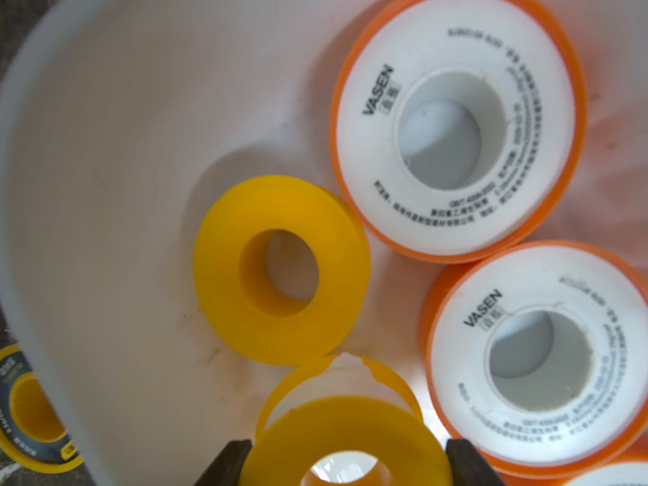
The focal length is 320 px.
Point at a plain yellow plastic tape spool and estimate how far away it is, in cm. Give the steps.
Location: (278, 329)
Edge pixels: (257, 360), (302, 181)
Size in pixels = √((302 − 257)² + (360 − 181)²) = 185 px
Physical size ≈ 5.7 cm
Distance = focal length × physical size ÷ size in pixels = 320 × 5.7 ÷ 185 = 9.9 cm
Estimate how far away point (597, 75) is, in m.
0.090
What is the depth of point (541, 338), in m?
0.123
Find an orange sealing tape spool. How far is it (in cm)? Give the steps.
Location: (473, 46)
Edge pixels: (330, 124), (585, 124)
Size in pixels = 585 − 330 = 255 px
Physical size ≈ 7.3 cm
Distance = focal length × physical size ÷ size in pixels = 320 × 7.3 ÷ 255 = 9.2 cm
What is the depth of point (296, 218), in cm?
10.0
